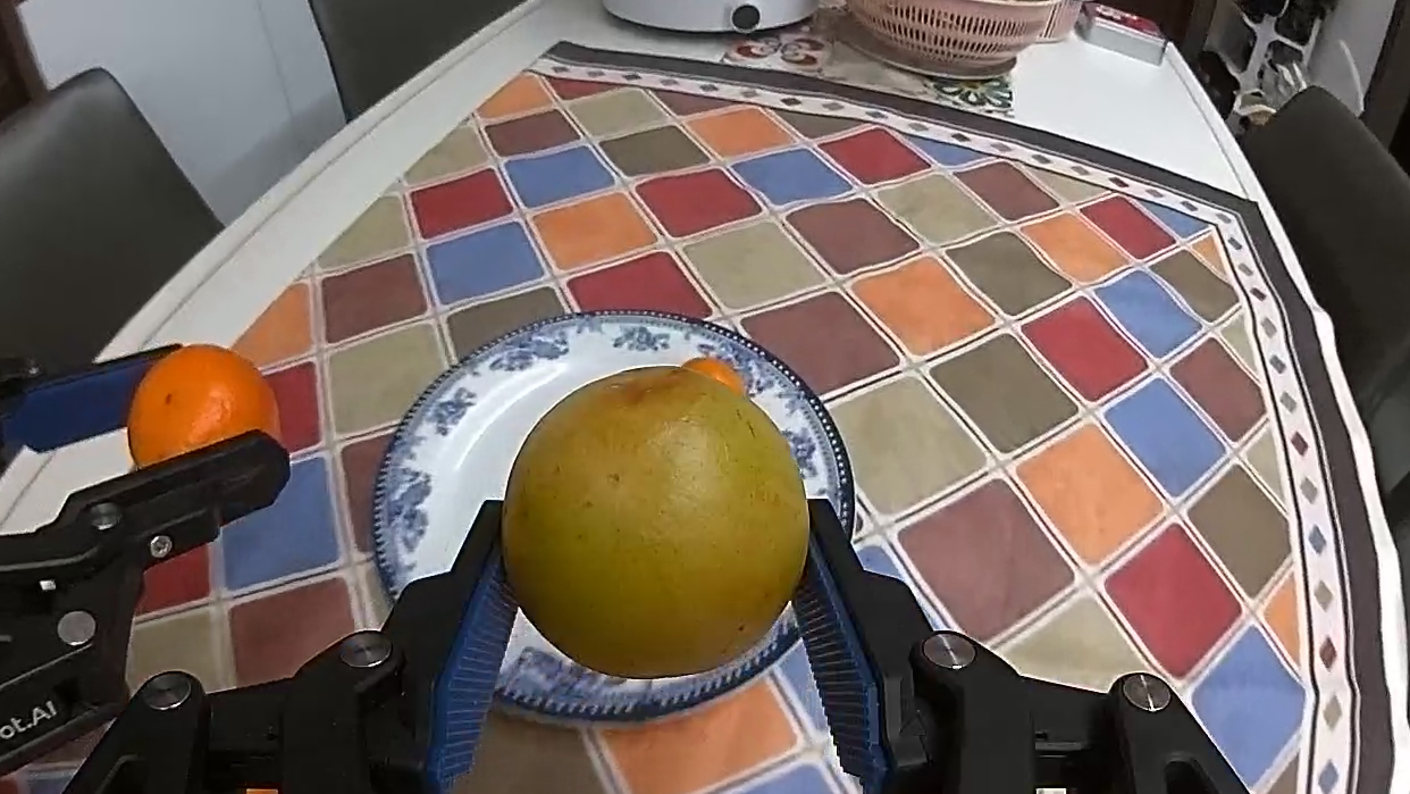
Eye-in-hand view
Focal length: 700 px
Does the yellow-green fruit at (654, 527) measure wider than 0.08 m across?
no
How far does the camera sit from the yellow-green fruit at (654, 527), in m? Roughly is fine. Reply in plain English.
The yellow-green fruit at (654, 527) has a depth from the camera of 0.08 m.
